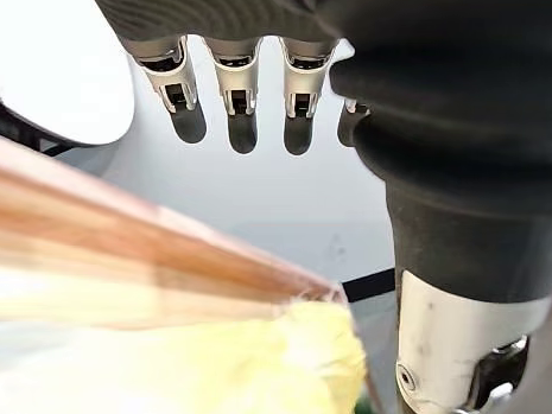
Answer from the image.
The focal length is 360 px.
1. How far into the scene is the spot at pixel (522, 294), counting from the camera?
72 mm.
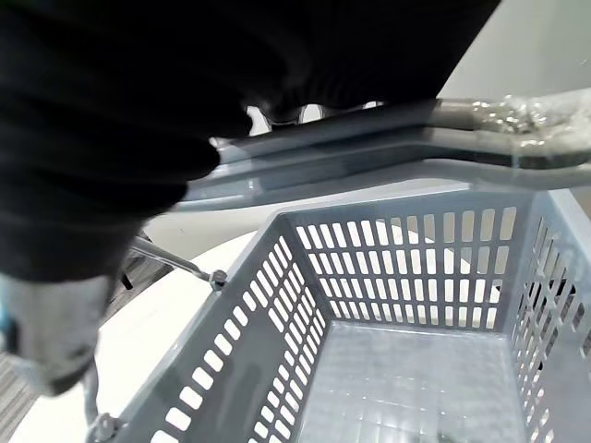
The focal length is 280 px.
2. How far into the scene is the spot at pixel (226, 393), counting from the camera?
255 mm.
